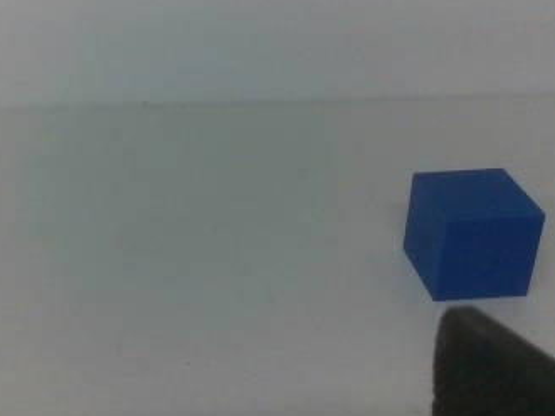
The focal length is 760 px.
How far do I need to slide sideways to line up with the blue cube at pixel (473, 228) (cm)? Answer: Best guess: 14.4cm to the right.
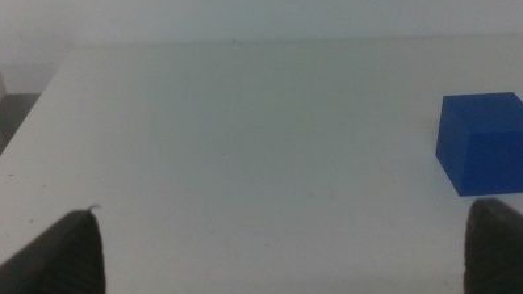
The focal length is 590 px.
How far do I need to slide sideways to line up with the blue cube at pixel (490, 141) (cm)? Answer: Best guess: 14.1cm to the right.
